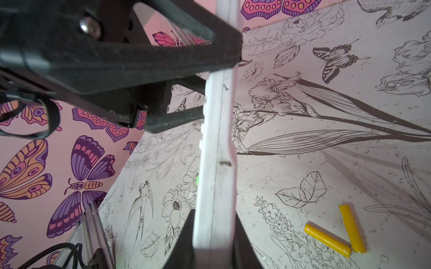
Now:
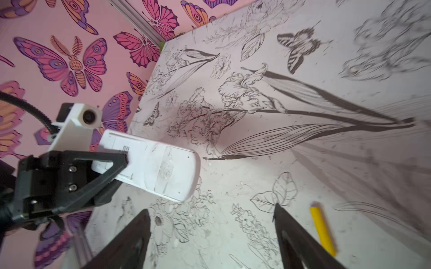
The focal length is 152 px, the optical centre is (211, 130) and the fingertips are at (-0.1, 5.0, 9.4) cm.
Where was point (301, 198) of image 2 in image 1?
[330, 197]
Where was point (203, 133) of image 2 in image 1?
[230, 130]
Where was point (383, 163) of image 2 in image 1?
[419, 171]
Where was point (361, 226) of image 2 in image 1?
[394, 228]
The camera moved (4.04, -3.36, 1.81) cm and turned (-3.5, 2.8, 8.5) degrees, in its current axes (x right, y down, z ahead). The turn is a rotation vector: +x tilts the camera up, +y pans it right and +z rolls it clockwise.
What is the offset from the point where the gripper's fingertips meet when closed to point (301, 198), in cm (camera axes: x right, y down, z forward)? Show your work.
In image 1: (330, 197)
Lens distortion: small
With the camera's turn undone = (330, 197) rotated by (3.5, -2.8, -8.5) degrees = (324, 167)
Disparity in y = 167 - 198 = -31 px
Pixels from centre = 167 - 130 = 37 px
Depth = (focal length × move down - pixels from centre × move ahead) / disparity = (152 × (-3.36) - 37 × 1.81) / (-31) = (-510.72 - 66.97) / (-31) = -577.69 / (-31) = 18.6 cm
Right of the camera ≈ 11.1 cm
Down from the camera ≈ 7.8 cm
From the fingertips = (right, down, depth) - fingertips = (11.1, 7.8, 18.6) - (-0.1, 5.0, 9.4) = (11.2, 2.8, 9.2) cm
Is that point where the fingertips would close? no
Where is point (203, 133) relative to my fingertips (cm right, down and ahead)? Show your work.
In image 1: (230, 130)
Lens distortion: small
With the camera's turn undone = (230, 130) rotated by (3.5, -2.8, -8.5) degrees = (222, 119)
Disparity in x = 222 - 203 = 19 px
Pixels from centre = 222 - 211 = 11 px
Depth = (focal length × move right - pixels from centre × move ahead) / disparity = (152 × 4.04 - 11 × 1.81) / 19 = (614.08 - 19.91) / 19 = 594.17 / 19 = 31.3 cm
Right of the camera = (x - centre x) × depth / focal length = (203 - 211) × 31.3 / 152 = -1.6 cm
Down from the camera = (y - centre y) × depth / focal length = (133 - 130) × 31.3 / 152 = 0.6 cm
From the fingertips = (right, down, depth) - fingertips = (-1.6, 0.6, 31.3) - (-0.1, 5.0, 9.4) = (-1.5, -4.4, 21.9) cm
Is that point where the fingertips would close? no
